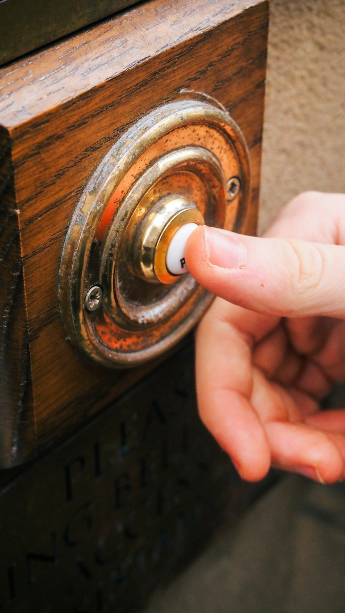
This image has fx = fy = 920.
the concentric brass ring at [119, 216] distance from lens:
234 mm
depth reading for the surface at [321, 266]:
248 mm
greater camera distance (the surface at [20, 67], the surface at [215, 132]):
The surface at [215, 132]
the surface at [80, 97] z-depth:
214 mm
